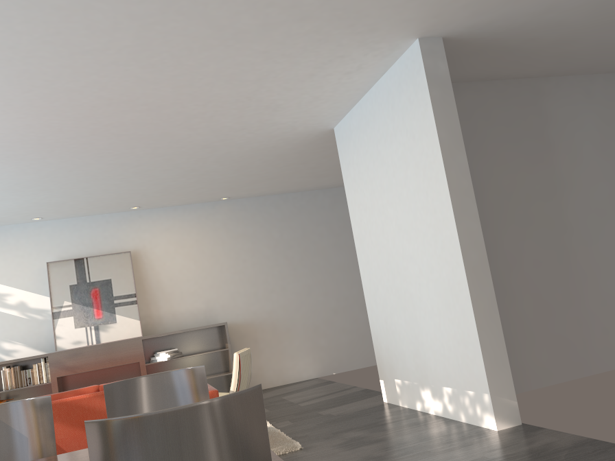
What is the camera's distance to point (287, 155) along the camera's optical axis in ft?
26.0

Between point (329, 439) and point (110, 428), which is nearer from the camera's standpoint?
point (110, 428)

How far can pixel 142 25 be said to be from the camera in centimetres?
402

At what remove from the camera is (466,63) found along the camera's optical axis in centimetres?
569

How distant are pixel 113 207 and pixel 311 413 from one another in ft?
14.9

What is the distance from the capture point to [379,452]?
4540mm

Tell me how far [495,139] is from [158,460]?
5431mm

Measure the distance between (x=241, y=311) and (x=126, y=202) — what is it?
252 centimetres

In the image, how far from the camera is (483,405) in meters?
4.68

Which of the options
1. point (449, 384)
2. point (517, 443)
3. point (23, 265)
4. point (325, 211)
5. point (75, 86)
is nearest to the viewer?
point (517, 443)

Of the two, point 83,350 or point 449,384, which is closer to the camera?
point 449,384

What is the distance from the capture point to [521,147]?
6276mm

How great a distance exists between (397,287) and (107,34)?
344 centimetres

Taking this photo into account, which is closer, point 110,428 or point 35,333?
point 110,428

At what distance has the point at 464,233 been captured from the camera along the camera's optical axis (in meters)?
4.74

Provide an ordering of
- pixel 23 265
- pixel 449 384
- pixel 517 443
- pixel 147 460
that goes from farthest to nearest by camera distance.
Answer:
pixel 23 265, pixel 449 384, pixel 517 443, pixel 147 460

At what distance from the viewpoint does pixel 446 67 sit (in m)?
4.96

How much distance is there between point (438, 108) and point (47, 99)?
313 cm

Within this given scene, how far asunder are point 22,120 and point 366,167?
10.6 ft

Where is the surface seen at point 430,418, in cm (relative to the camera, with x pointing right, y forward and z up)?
(110, 541, -168)

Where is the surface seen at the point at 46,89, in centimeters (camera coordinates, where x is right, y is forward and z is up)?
(-200, 474, 108)

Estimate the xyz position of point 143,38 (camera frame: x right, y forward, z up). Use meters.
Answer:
(-1.12, 4.19, 1.31)

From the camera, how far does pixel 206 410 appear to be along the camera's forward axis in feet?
5.10
